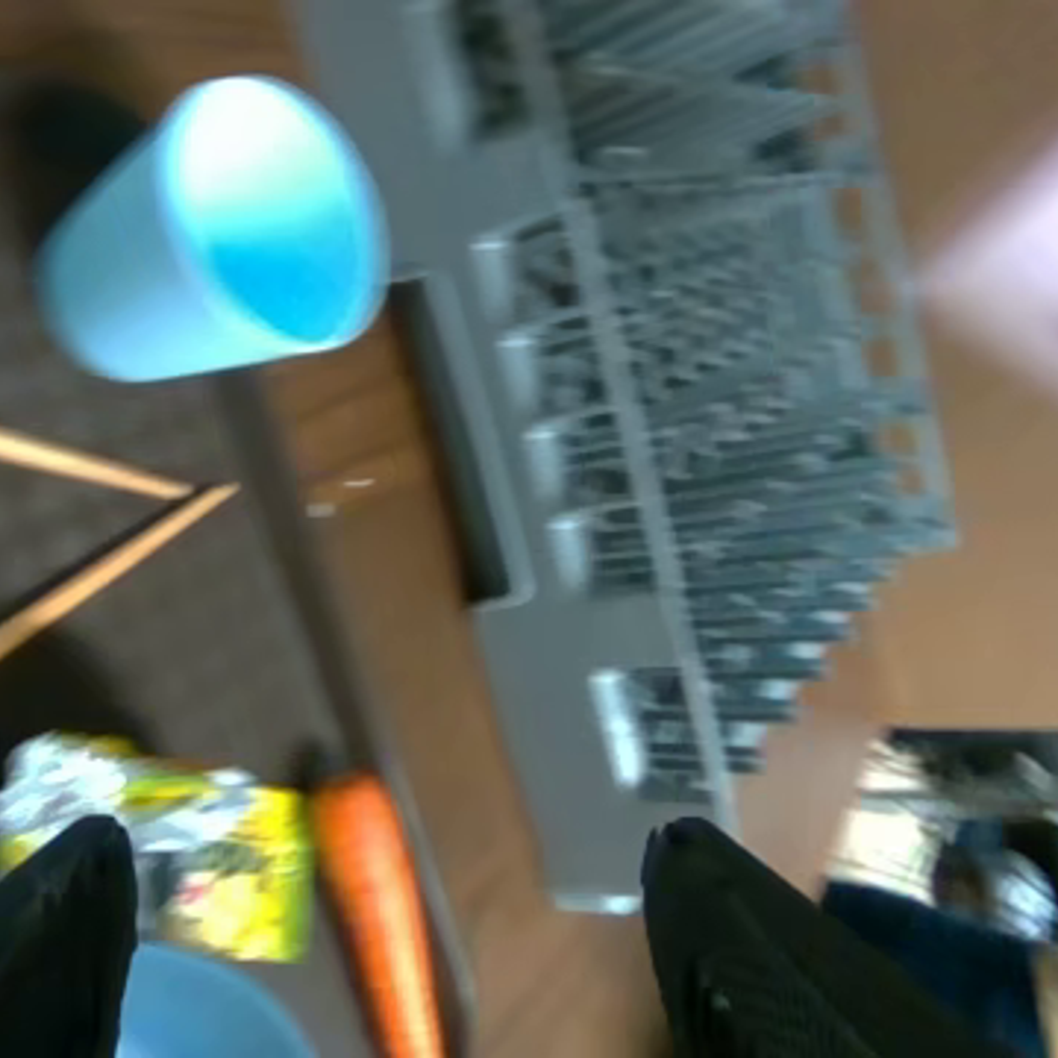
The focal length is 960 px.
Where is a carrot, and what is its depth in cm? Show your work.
Pixel: (354, 812)
Edge pixels: (348, 929), (422, 908)
Size in the image = √((422 - 348)² + (929 - 908)²) = 77 px
Physical size ≈ 2.9 cm
Depth = focal length × physical size / size in the image = 960 × 2.9 / 77 = 36.2 cm
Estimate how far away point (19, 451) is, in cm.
28.7
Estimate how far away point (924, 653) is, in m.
0.893
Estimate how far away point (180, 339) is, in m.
0.267
